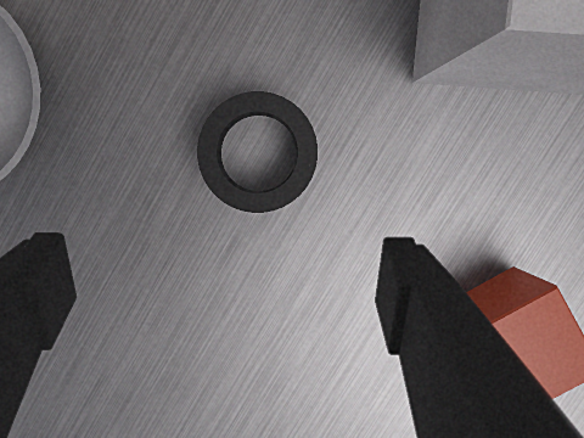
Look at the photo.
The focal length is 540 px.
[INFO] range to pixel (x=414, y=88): 23.1 cm
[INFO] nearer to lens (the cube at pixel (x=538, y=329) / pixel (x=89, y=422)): the cube at pixel (x=538, y=329)
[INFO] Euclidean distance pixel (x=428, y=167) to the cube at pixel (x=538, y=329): 7.6 cm
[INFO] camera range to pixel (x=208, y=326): 23.9 cm
